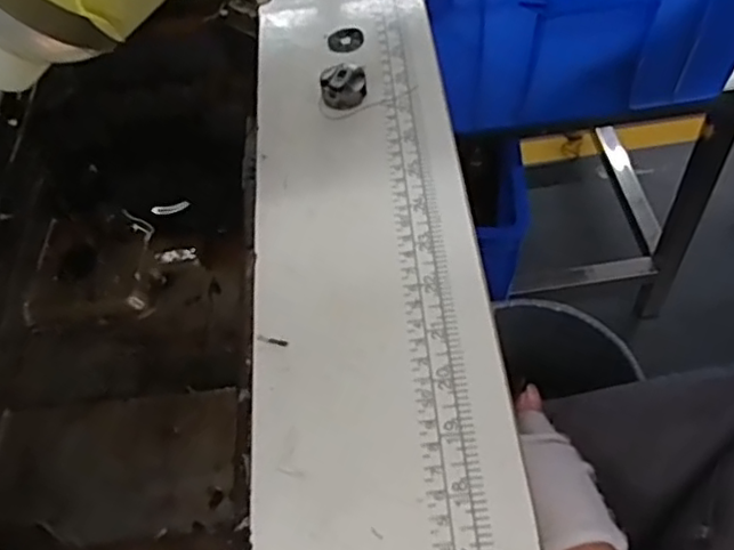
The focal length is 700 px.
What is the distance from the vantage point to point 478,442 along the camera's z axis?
29.1cm

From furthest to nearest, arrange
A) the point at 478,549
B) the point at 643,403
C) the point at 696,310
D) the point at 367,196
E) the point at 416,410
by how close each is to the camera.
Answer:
1. the point at 696,310
2. the point at 643,403
3. the point at 367,196
4. the point at 416,410
5. the point at 478,549

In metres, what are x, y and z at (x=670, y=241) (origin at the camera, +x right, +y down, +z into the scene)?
(0.465, -0.052, 1.077)

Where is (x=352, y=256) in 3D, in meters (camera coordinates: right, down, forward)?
(-0.007, -0.009, 0.354)

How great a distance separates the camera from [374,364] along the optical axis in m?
0.317

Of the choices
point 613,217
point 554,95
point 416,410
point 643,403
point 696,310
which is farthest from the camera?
point 613,217

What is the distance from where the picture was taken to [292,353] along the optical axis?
32.2 centimetres

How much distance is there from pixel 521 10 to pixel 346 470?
49.0 cm

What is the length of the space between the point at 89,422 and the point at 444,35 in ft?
1.493

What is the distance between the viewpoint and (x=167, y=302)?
1.472ft

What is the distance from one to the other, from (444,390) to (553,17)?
0.456 metres

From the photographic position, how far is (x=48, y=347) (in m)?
0.433

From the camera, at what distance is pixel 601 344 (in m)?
0.834

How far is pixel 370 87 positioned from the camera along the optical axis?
0.423 meters

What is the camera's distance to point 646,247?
1.062 m

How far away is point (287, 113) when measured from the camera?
418 millimetres

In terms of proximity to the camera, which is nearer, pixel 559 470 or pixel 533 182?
pixel 559 470

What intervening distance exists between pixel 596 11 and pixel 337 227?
1.342 ft

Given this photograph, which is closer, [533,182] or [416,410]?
[416,410]

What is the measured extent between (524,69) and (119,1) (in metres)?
0.552

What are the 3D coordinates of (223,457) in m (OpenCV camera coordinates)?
(-0.077, 0.098, 0.378)

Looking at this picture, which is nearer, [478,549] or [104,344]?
[478,549]

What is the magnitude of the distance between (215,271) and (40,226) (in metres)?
0.123
